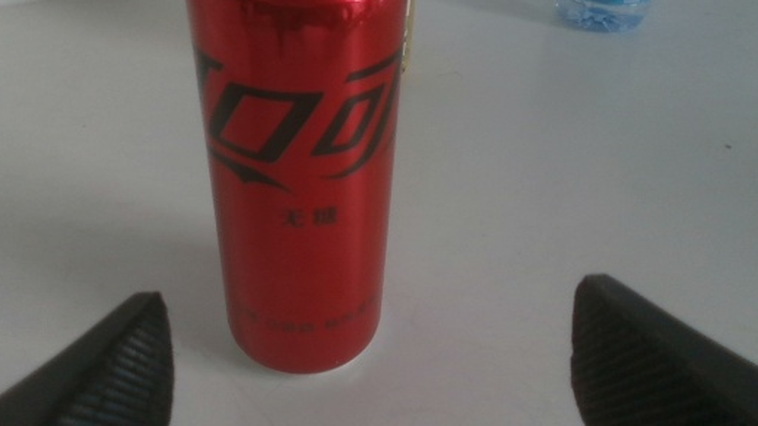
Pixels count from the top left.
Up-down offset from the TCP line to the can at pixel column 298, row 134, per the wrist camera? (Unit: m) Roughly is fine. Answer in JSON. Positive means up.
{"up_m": 0.02}
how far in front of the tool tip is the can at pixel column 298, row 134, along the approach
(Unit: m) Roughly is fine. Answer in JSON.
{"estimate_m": 0.05}
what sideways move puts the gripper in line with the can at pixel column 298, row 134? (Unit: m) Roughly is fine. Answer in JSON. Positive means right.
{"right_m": -0.02}
